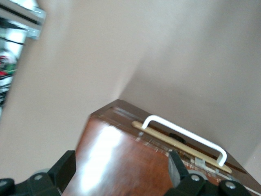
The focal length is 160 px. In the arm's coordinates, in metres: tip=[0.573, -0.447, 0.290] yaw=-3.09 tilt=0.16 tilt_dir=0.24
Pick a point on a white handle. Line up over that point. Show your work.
White handle: at (183, 132)
Spot straight below the gripper: (140, 117)
Error right in the image ≈ 0.086 m
Error up in the image ≈ -0.017 m
Image right, in the arm's axes = (cos(yaw), sin(yaw)) = (cos(-3.09), sin(-3.09)) = (-0.999, -0.052)
Image up, in the arm's axes = (-sin(yaw), cos(yaw)) = (0.052, -0.999)
Move = error right * image right + error up * image up = 0.086 * (-0.999, -0.052) + (-0.017) * (0.052, -0.999) = (-0.087, 0.013) m
Goal = tip + move = (0.573, -0.447) + (-0.087, 0.013) = (0.486, -0.434) m
Distance to move = sqrt((-0.087)^2 + 0.013^2) = 0.088 m
Already lined up (within 0.02 m)? 0.088 >= 0.02, so no
